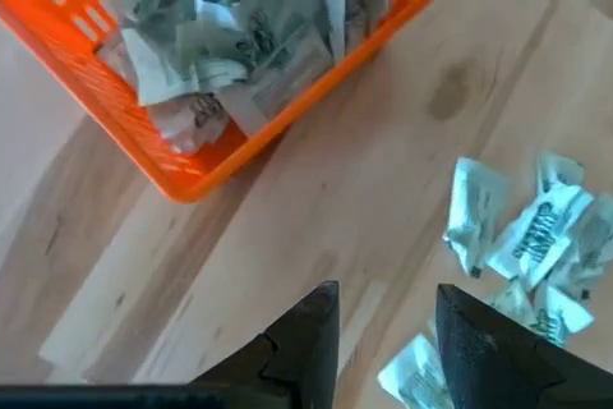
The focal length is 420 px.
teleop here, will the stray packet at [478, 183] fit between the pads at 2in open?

Yes

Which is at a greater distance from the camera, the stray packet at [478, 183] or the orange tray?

The stray packet

